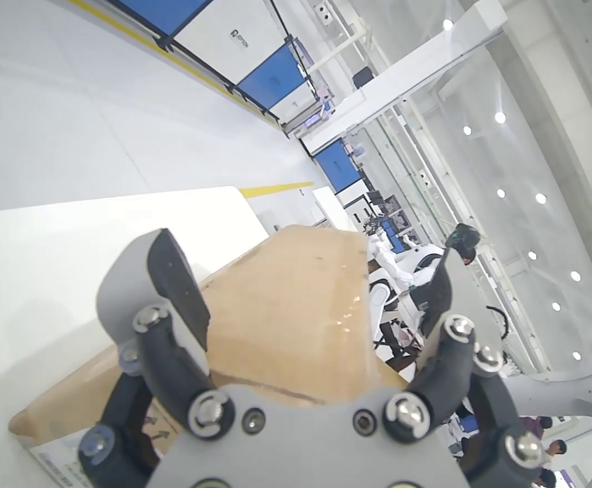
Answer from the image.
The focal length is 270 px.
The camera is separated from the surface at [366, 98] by 501 centimeters.
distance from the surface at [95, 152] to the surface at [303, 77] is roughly 375 centimeters
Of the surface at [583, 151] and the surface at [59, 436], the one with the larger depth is the surface at [583, 151].
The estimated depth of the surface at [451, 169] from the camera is 576 centimeters.
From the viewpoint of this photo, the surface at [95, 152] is 119 centimeters away.
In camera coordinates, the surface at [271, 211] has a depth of 285 centimeters.
